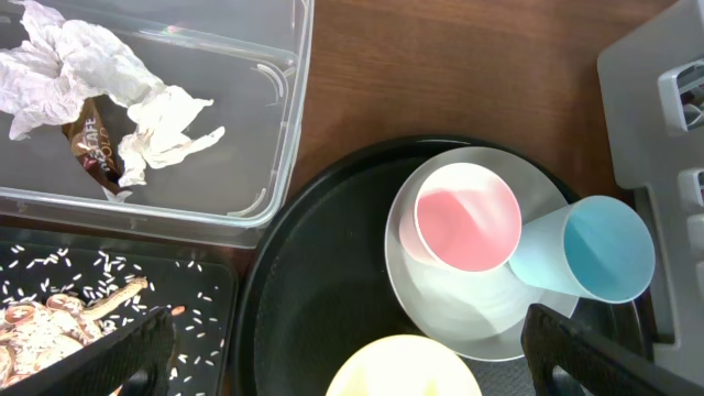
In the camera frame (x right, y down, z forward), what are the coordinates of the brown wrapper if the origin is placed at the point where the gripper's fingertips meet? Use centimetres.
-20.4, -8.5, 17.7

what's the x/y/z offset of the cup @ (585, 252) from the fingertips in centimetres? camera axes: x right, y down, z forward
18.1, 0.8, 17.8

